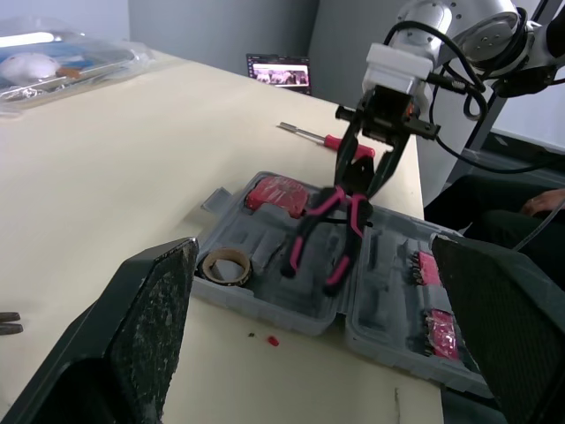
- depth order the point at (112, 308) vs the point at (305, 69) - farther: The point at (305, 69)
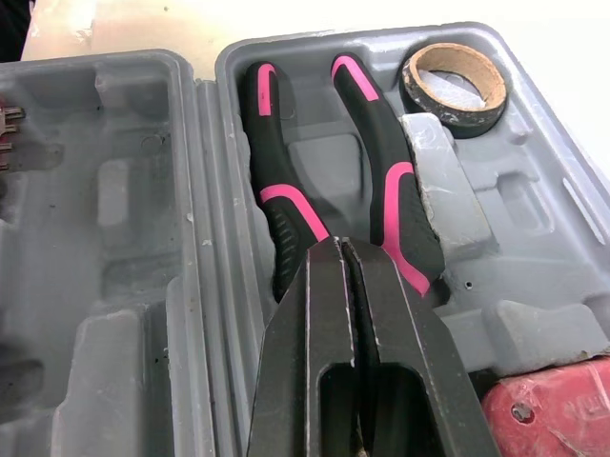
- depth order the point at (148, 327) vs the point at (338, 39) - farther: The point at (338, 39)
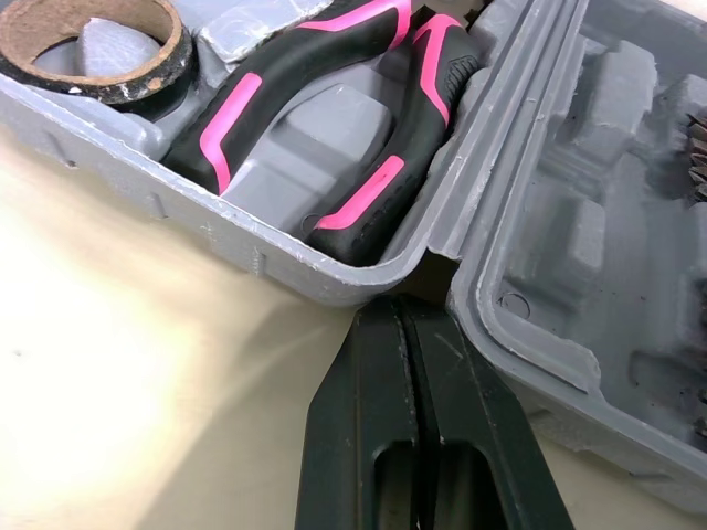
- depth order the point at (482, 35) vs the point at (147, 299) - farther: The point at (482, 35)
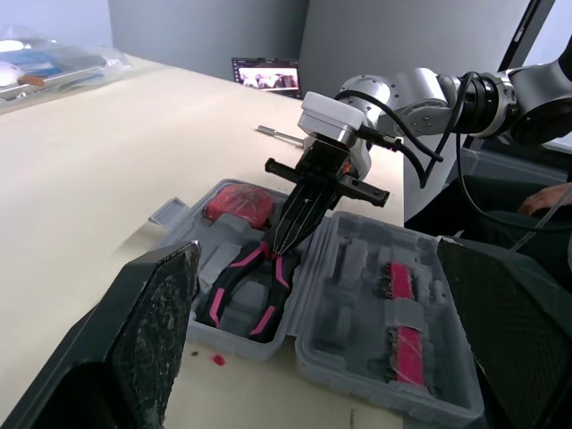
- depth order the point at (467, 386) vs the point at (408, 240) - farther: The point at (408, 240)
